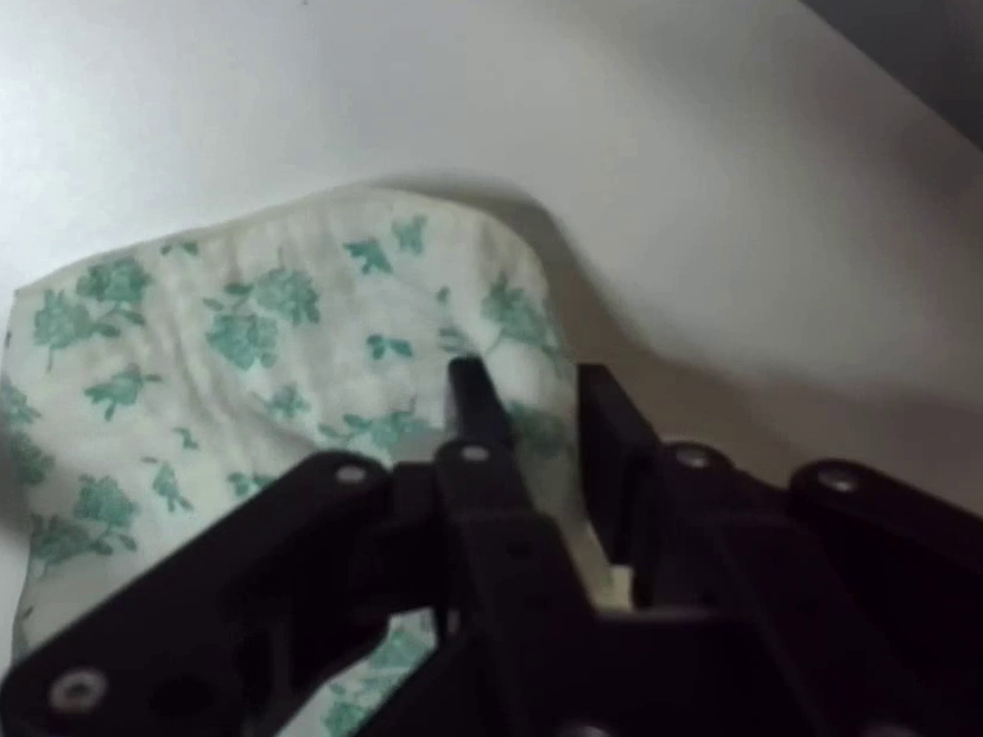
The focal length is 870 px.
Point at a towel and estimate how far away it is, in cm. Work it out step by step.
Location: (236, 345)
Endpoints: (11, 442), (573, 378)
Span in the image = √((573 - 11)² + (442 - 378)²) = 566 px
Physical span ≈ 11.6 cm
Distance = focal length × physical span / span in the image = 870 × 11.6 / 566 = 17.8 cm
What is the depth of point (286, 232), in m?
0.17
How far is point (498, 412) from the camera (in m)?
0.14
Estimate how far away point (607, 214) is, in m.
0.18
